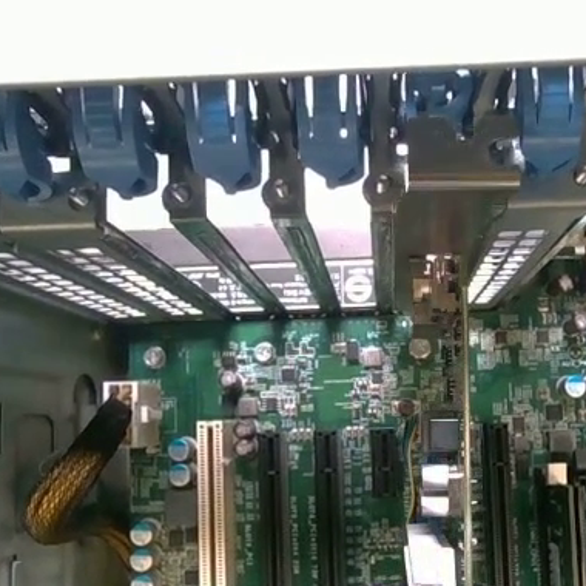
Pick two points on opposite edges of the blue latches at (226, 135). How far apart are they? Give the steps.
Real size ~ 1.2 cm
Opposite edges: (188, 142), (253, 131)
Apparent size = sqrt((253 - 188)**2 + (142 - 131)**2) = 66 px
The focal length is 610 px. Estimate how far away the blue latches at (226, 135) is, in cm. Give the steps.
Distance = focal length * real size / apparent size = 610 * 1.2 / 66 = 11.1 cm
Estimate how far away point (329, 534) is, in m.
0.223
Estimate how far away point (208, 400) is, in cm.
22.9
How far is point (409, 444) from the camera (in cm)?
22.6
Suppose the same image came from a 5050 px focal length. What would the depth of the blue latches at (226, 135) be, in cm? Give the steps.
Distance = focal length * real size / apparent size = 5050 * 1.2 / 66 = 91.8 cm
